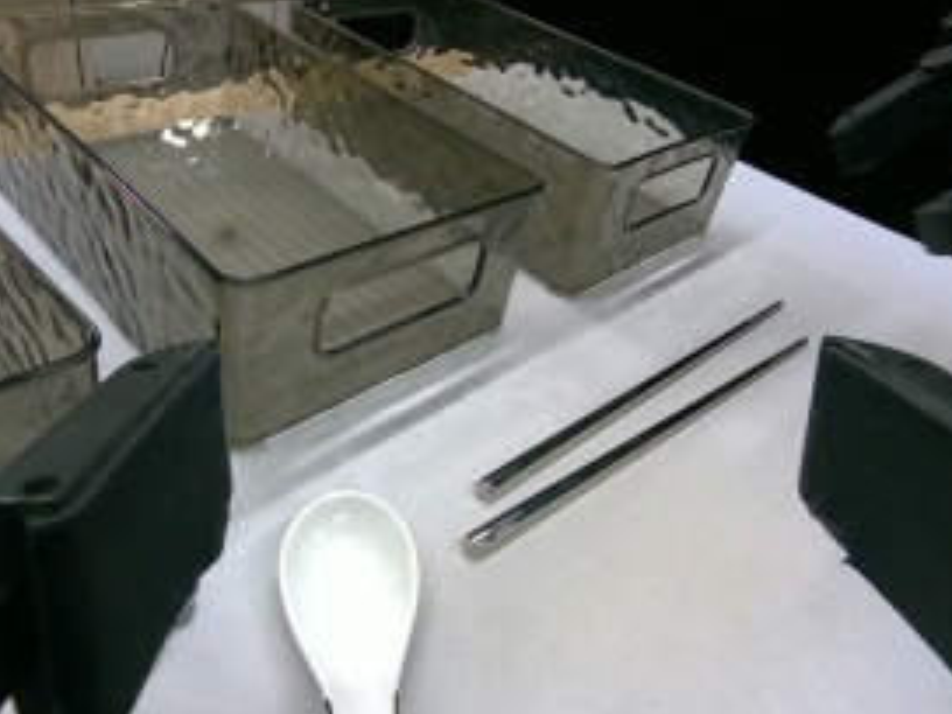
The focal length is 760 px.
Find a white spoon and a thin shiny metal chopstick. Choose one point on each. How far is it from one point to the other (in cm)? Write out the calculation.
White spoon: at (348, 561), depth ~ 24.5 cm
Thin shiny metal chopstick: at (547, 502), depth ~ 28.2 cm
Offset in the image plane ~ 7.0 cm
Depth offset = 28.2 - 24.5 = 3.7 cm
Straight-line distance = sqrt(offset in the image plane**2 + depth offset**2) = sqrt(7.0**2 + 3.7**2) = 7.9 cm
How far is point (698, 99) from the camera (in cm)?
46.5
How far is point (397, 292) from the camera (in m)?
0.370
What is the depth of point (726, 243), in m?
0.482
